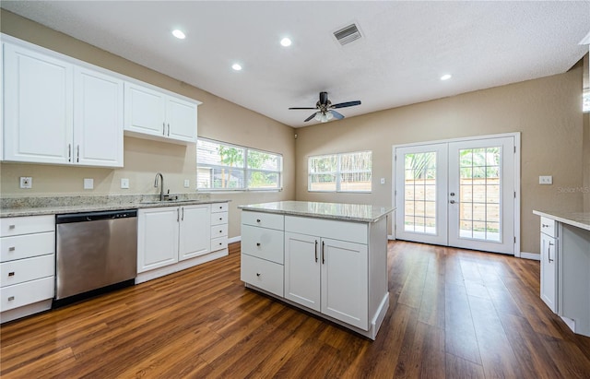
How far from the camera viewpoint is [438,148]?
412cm

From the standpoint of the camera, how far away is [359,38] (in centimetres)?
247

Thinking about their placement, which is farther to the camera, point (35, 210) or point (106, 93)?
point (106, 93)

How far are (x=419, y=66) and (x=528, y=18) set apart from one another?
106cm

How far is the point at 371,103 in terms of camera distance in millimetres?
4367

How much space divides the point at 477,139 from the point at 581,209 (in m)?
1.64

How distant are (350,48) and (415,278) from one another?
296cm

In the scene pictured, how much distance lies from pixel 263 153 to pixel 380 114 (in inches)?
110

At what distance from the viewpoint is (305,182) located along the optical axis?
600 centimetres

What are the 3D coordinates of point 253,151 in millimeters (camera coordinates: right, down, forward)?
(-946, -871, 5004)

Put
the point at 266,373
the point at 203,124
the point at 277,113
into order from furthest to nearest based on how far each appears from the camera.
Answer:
1. the point at 277,113
2. the point at 203,124
3. the point at 266,373

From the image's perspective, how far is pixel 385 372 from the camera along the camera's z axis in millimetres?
1344

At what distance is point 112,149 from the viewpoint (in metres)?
2.58

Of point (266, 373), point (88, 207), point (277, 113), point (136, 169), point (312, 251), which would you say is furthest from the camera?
point (277, 113)

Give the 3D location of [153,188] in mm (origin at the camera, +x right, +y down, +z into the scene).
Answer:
(-2114, -14, 3242)

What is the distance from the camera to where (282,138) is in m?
5.75

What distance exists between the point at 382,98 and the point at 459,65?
127 centimetres

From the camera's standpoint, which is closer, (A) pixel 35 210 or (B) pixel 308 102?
(A) pixel 35 210

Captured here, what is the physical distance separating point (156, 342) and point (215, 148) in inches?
129

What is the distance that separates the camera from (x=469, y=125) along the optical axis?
12.7ft

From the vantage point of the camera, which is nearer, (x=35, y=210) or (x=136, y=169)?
(x=35, y=210)

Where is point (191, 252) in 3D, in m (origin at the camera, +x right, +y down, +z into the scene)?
(-1.46, 0.88, 3.06)

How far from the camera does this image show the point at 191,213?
3062 millimetres
